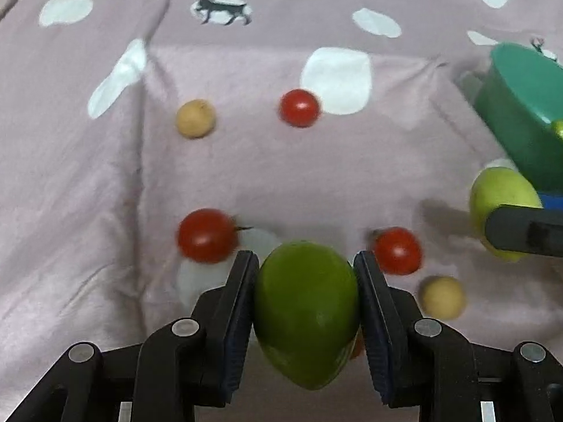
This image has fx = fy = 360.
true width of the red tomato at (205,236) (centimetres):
3.2
